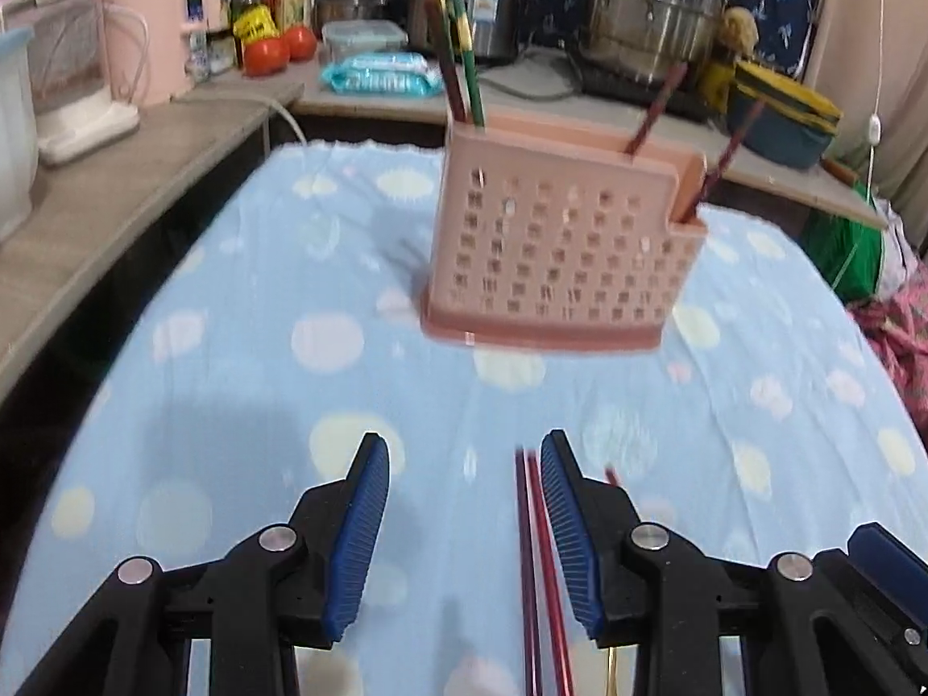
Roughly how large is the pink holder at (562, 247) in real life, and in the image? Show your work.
Actual size ≈ 15.6 cm
Edge pixels: (552, 349), (586, 126)
Size in pixels = √((586 - 552)² + (349 - 126)²) = 226 px
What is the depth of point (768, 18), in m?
0.868
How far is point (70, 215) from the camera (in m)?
0.335
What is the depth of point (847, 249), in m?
0.794
